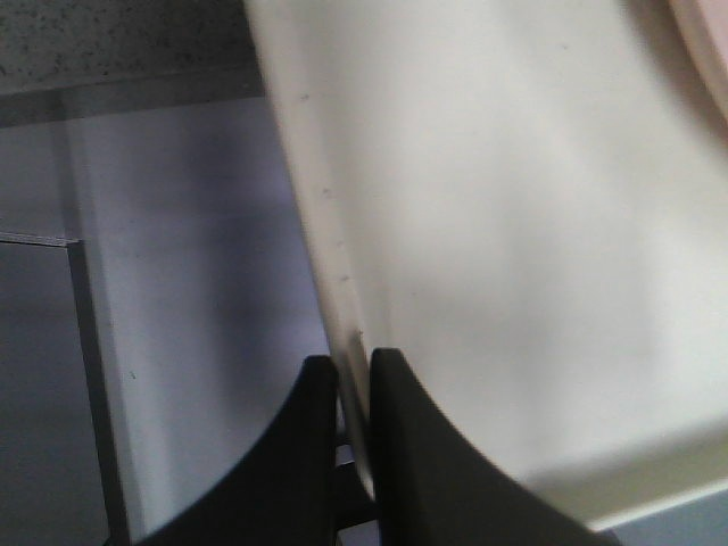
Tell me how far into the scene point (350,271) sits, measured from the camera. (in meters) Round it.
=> Approx. 0.12 meters
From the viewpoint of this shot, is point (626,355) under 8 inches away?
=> Yes
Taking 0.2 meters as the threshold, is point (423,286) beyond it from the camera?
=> No
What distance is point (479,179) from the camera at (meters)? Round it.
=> Approx. 0.13 meters
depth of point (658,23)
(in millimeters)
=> Approx. 143 millimeters
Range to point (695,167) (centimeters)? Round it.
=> Approx. 15 centimeters
